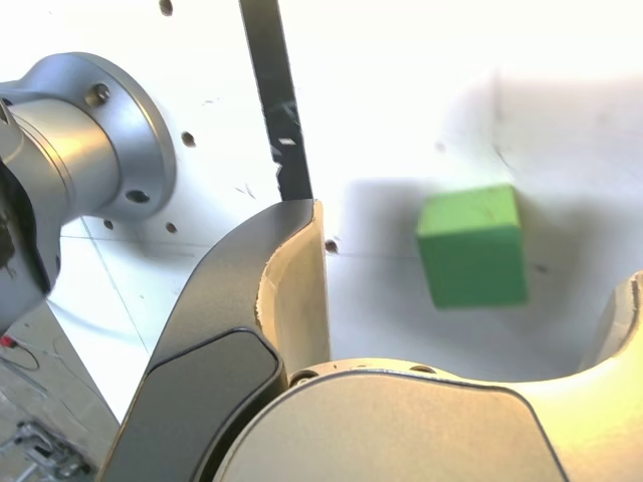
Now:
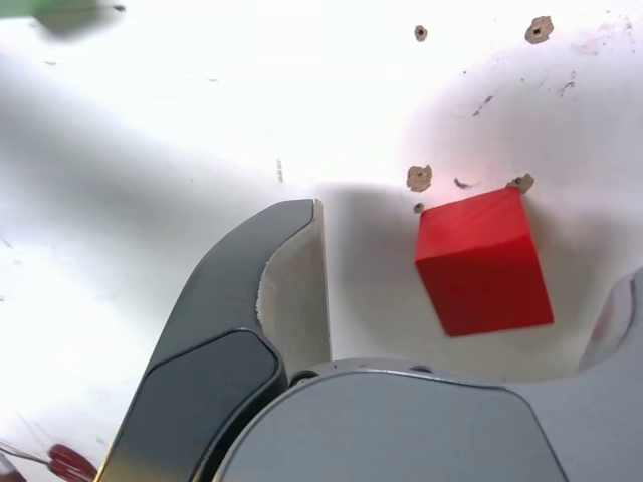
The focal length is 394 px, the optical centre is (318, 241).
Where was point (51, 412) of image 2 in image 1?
out of view
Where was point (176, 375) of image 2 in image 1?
on the gripper
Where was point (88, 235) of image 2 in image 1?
hidden
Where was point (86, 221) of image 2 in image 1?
hidden
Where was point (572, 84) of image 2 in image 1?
out of view
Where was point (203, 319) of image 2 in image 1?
on the gripper
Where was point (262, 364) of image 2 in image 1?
on the gripper
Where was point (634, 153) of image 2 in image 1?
out of view
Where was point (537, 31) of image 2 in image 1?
out of view
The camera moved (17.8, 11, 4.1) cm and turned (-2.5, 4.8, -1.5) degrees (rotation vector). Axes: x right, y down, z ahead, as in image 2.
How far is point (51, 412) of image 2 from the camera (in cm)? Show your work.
In image 1: out of view, so can't triangulate
Estimated depth ≈ 41.9 cm
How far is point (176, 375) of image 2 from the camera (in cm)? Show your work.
In image 1: it moves with the camera, so can't triangulate
Estimated depth ≈ 6.8 cm
